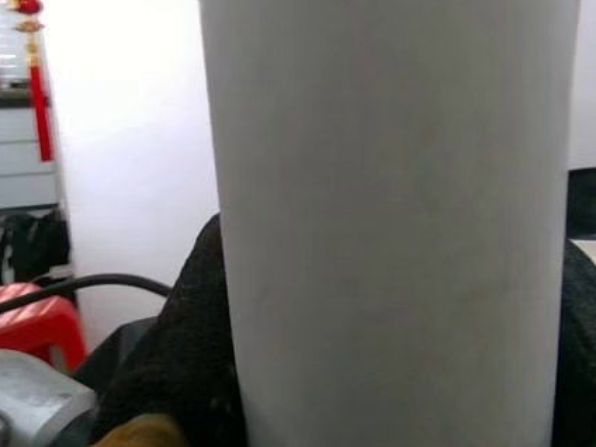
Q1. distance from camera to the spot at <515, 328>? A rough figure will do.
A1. 5 cm

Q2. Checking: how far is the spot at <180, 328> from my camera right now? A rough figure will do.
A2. 6 cm

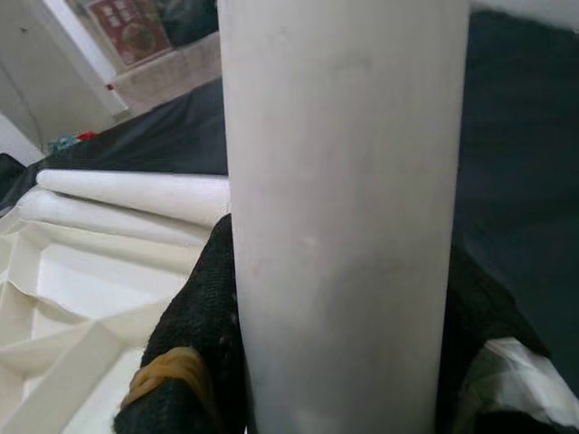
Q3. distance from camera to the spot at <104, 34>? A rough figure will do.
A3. 108 cm

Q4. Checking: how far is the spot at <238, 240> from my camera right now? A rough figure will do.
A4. 6 cm

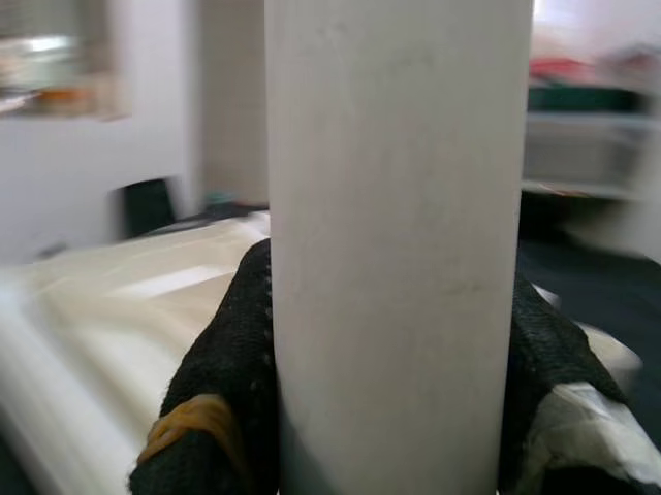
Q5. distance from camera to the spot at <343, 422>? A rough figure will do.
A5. 5 cm

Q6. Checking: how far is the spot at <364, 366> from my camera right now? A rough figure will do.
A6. 5 cm

